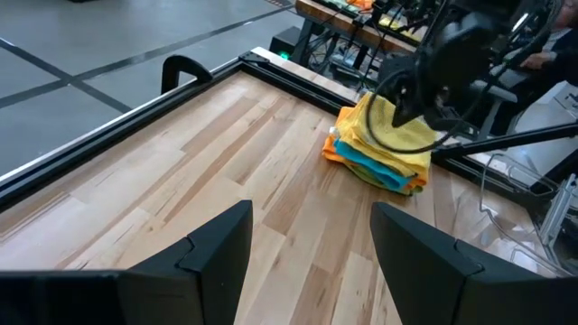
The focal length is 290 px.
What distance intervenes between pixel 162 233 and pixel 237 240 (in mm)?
299

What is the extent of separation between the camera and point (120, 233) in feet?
1.075

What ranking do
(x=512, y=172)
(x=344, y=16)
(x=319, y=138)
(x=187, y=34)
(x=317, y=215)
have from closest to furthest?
1. (x=317, y=215)
2. (x=319, y=138)
3. (x=512, y=172)
4. (x=344, y=16)
5. (x=187, y=34)

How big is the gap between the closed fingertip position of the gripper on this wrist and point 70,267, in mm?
301

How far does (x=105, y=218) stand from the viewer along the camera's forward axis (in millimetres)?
335

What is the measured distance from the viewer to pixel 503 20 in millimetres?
344

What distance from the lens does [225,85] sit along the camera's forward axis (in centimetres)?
63.9

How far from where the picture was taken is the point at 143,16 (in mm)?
2971

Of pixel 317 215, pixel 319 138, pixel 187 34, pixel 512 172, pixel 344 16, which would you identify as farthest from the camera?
pixel 187 34

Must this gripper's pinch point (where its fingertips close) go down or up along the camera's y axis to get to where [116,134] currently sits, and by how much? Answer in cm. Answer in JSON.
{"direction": "up", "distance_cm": 6.4}

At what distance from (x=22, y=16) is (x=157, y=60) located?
1.051 meters

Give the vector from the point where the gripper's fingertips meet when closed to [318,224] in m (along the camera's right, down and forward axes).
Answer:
(0.030, 0.068, 0.319)

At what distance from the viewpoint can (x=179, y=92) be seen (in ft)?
1.762

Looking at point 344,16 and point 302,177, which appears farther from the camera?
point 344,16

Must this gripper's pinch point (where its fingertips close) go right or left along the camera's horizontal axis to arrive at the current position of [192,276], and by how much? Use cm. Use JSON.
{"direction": "left", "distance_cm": 2.9}

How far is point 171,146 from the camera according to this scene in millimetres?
451

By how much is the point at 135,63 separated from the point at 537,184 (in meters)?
2.570

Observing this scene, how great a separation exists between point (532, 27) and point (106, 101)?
6.960 ft

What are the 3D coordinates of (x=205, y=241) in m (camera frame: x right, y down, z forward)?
(-0.021, 0.019, 0.071)

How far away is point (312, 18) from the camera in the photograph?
1594 mm

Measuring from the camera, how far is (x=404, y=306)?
8.2 cm

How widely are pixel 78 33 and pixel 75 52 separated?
340 millimetres

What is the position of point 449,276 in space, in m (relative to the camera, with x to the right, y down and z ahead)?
(0.034, 0.024, 0.063)

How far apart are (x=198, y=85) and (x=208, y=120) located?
96 millimetres

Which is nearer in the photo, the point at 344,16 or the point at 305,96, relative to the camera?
the point at 305,96

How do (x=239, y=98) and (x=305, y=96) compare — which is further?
(x=305, y=96)

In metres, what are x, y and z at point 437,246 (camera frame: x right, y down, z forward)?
(0.035, 0.020, 0.069)
